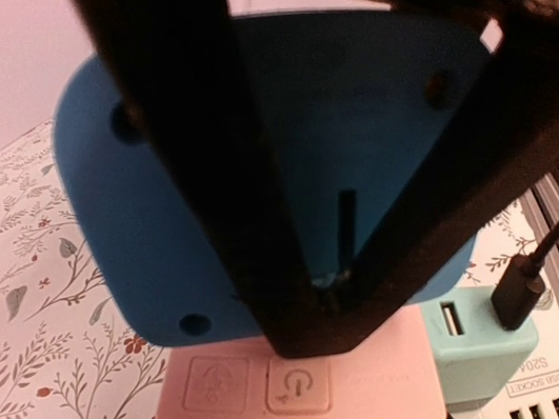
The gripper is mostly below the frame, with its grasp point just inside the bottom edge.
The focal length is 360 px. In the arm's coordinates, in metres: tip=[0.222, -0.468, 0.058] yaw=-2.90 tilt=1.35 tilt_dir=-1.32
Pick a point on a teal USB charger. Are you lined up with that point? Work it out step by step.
Teal USB charger: pixel (479, 355)
Spot straight below the gripper: (301, 411)
Gap right in the image: about 0.047 m
Gap up in the image: about 0.003 m
Image right, in the arm's axes = (cos(yaw), sin(yaw)) = (cos(-2.90), sin(-2.90)) = (-0.971, -0.239)
Image up, in the arm's axes = (-sin(yaw), cos(yaw)) = (0.239, -0.971)
Move = gap right * image right + gap up * image up = 0.047 * (-0.971, -0.239) + 0.003 * (0.239, -0.971) = (-0.045, -0.014) m
New position = tip + move = (0.222, -0.468) + (-0.045, -0.014) = (0.177, -0.482) m
Distance to move = sqrt((-0.045)^2 + (-0.014)^2) = 0.047 m
Lined up (within 0.02 m)? 0.047 >= 0.02, so no
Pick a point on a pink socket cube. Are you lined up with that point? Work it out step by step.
Pink socket cube: pixel (253, 416)
Spot straight below the gripper: (301, 411)
Gap right in the image: about -0.008 m
Gap up in the image: about -0.016 m
Image right, in the arm's axes = (cos(yaw), sin(yaw)) = (cos(-2.90), sin(-2.90)) = (-0.971, -0.239)
Image up, in the arm's axes = (-sin(yaw), cos(yaw)) = (0.239, -0.971)
Move = gap right * image right + gap up * image up = -0.008 * (-0.971, -0.239) + (-0.016) * (0.239, -0.971) = (0.004, 0.017) m
New position = tip + move = (0.222, -0.468) + (0.004, 0.017) = (0.226, -0.451) m
Distance to move = sqrt(0.004^2 + 0.017^2) = 0.017 m
Lined up (within 0.02 m)? 0.017 < 0.02, so yes
